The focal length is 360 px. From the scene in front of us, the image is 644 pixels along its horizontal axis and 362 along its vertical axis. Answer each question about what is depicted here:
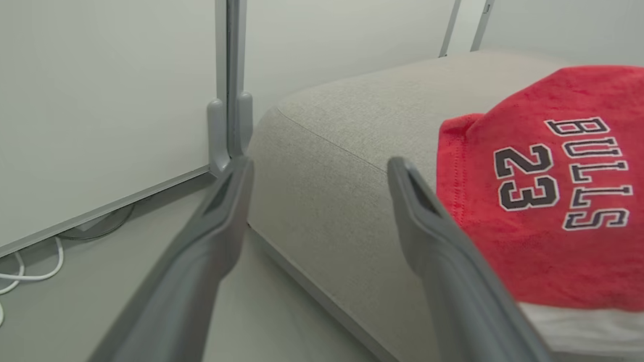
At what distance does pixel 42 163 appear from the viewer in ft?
1.901

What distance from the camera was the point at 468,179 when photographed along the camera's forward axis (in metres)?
0.211

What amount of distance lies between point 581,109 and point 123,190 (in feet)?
2.493

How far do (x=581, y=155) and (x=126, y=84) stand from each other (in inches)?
26.44

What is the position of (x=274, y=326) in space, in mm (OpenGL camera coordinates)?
(-79, -244, -629)

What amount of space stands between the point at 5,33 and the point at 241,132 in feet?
1.559

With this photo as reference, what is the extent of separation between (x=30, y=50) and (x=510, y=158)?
0.627 meters

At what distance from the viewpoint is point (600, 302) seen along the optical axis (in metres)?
0.164

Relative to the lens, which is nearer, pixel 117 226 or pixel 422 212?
pixel 422 212

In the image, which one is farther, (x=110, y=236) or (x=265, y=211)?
(x=110, y=236)

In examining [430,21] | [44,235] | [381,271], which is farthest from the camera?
[430,21]

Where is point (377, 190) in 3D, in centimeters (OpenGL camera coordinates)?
(6.6, -1.1, -42.3)

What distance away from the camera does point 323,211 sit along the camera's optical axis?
0.483 m

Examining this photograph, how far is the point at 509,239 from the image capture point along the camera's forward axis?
0.184m

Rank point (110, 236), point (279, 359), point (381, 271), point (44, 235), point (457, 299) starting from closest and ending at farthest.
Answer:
point (457, 299), point (381, 271), point (279, 359), point (44, 235), point (110, 236)

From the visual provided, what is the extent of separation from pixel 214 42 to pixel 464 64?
55.2 cm

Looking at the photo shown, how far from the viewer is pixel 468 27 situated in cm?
135.2

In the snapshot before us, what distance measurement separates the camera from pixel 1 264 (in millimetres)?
652

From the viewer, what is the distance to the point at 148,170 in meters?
0.737

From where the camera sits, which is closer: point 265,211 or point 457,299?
point 457,299

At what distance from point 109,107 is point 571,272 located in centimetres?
68.6

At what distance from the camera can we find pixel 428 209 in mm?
83

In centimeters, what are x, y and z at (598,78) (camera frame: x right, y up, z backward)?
(14.5, 5.3, -17.3)
